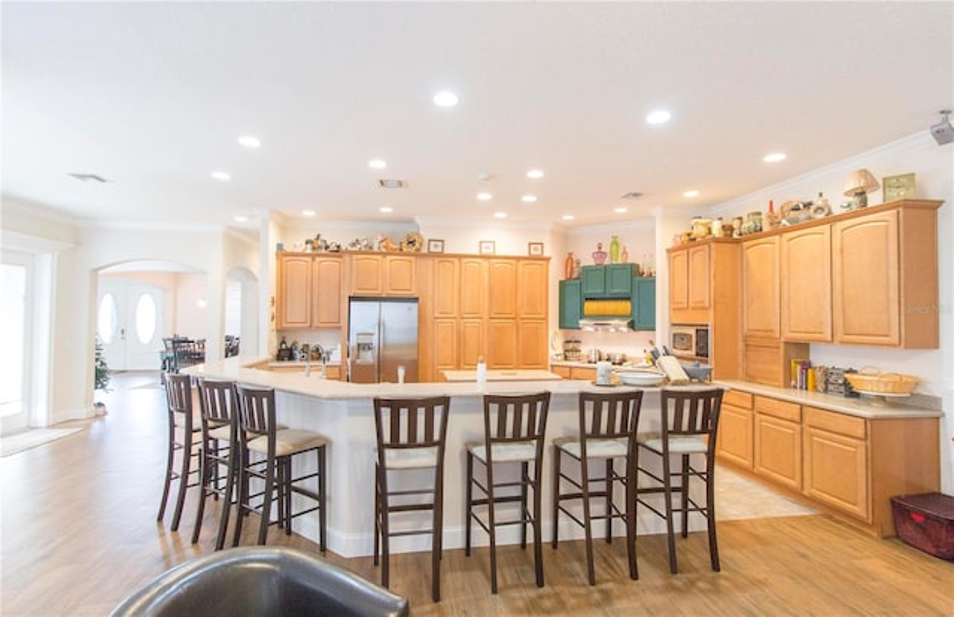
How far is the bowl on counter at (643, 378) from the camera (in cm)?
336.9
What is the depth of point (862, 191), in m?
3.82
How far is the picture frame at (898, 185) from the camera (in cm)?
356.0
